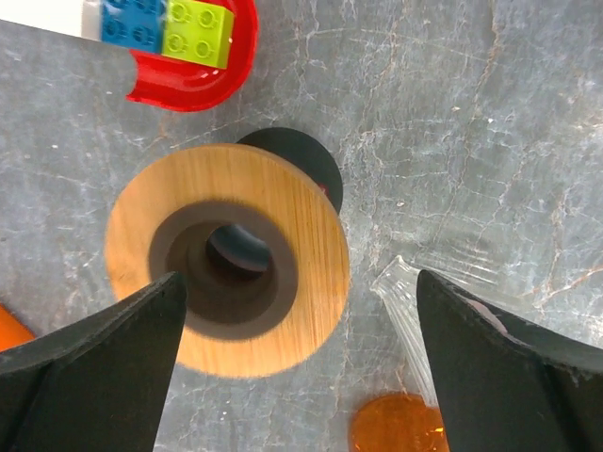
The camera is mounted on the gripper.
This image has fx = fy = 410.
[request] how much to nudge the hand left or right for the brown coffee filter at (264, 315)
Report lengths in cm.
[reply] Something like 1.5 centimeters left.
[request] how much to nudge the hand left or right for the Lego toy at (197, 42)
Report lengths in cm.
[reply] Something like 5.7 centimeters left.
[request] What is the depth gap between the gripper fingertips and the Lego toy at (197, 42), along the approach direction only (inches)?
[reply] Looks like 5.5 inches.
